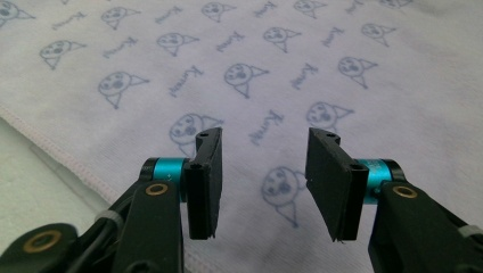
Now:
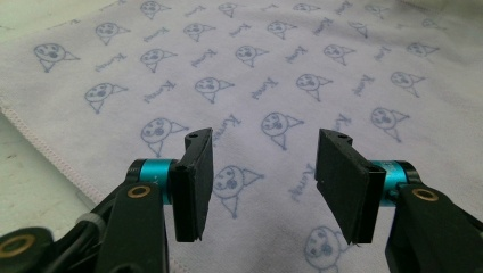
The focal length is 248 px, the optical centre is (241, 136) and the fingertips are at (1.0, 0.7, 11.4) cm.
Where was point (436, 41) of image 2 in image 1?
out of view
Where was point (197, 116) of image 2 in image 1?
[158, 69]
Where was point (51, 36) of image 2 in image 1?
out of view
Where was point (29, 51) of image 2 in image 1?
out of view
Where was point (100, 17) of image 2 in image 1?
out of view
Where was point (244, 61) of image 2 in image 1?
[210, 17]
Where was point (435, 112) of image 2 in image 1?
[404, 59]
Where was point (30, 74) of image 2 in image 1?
out of view
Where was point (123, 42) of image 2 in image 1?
[83, 1]
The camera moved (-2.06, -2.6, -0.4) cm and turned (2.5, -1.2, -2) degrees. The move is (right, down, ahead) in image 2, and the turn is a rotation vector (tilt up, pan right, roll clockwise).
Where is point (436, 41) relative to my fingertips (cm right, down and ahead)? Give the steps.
In image 1: out of view, so can't triangulate
Depth ≈ 24.0 cm
Right of the camera ≈ 19.1 cm
Down from the camera ≈ -9.3 cm
Offset = (right, down, depth) − fingertips = (19.1, -9.3, 24.0) − (1.0, 0.7, 11.4) = (18.1, -10.0, 12.6) cm
Between the fingers? no
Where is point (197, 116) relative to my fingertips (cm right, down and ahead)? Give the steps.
In image 1: (158, 69)
Lens distortion: small
With the camera's turn undone = (158, 69) rotated by (-2.5, 1.2, 2) degrees = (167, 78)
Shift in y = 78 − 116 = -38 px
Pixels from centre = 78 − 136 = -58 px
Depth = (focal length × move down − pixels from centre × move ahead) ÷ shift = (248 × (-2.6) − (-58) × (-0.4)) ÷ (-38) = (-644.8 − 23.2) ÷ (-38) = -668 ÷ (-38) = 17.6 cm
Right of the camera = (x − centre x) × depth ÷ focal length = (197 − 241) × 17.6 ÷ 248 = -3.1 cm
Down from the camera = (y − centre y) × depth ÷ focal length = (116 − 136) × 17.6 ÷ 248 = -1.4 cm
Offset = (right, down, depth) − fingertips = (-3.1, -1.4, 17.6) − (1.0, 0.7, 11.4) = (-4.1, -2.1, 6.2) cm
Between the fingers? no
